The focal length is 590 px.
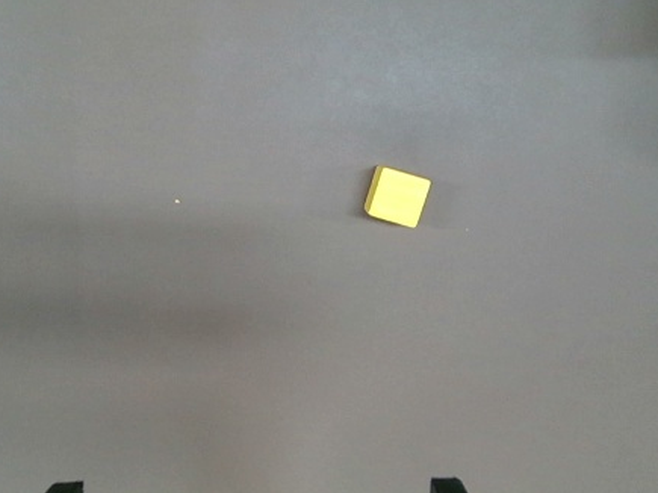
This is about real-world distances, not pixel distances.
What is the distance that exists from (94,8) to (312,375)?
0.452 metres

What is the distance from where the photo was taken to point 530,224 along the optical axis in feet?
2.116

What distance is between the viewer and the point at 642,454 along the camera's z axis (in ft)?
2.301

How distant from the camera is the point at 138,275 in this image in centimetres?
63.8

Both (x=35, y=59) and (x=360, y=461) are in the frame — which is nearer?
(x=35, y=59)

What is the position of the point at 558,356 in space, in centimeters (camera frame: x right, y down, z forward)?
(26.1, 12.6, 67.4)

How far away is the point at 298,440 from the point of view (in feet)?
2.234

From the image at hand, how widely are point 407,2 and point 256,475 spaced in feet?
1.810

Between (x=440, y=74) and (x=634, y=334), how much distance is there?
0.364 meters

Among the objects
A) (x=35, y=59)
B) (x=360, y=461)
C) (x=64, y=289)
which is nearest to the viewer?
(x=35, y=59)

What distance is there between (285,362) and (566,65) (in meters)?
0.432

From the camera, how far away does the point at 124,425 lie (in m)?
0.669

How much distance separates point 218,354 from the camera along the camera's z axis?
65.8cm

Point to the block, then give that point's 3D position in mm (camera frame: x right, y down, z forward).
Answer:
[398,194], at (68, -51, 585)

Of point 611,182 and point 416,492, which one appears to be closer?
point 611,182

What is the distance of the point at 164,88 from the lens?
0.603m

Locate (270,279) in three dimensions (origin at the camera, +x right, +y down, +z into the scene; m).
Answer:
(-0.066, 0.036, 0.644)

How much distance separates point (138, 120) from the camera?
60.8 centimetres
